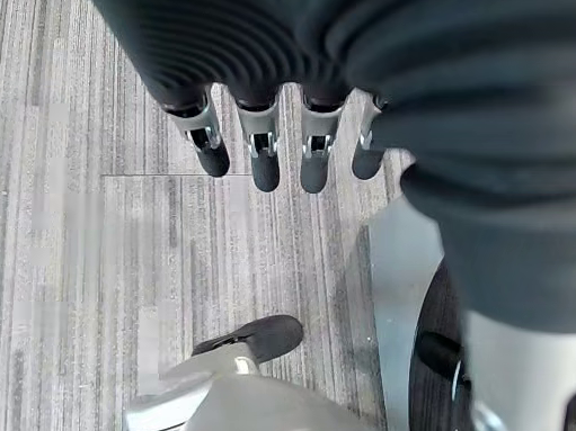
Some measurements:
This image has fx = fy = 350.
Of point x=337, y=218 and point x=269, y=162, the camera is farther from point x=337, y=218.
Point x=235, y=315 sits 57.0 centimeters from the camera.
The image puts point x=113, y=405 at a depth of 53.5 centimeters.
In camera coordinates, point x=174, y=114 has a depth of 13.5 centimeters.
